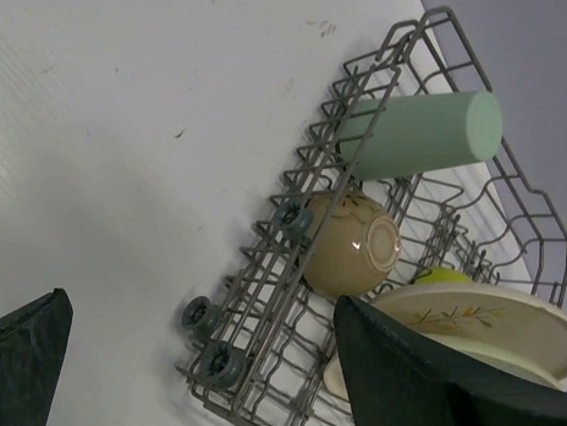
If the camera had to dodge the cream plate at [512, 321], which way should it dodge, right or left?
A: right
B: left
B
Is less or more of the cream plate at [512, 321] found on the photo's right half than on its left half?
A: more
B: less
A
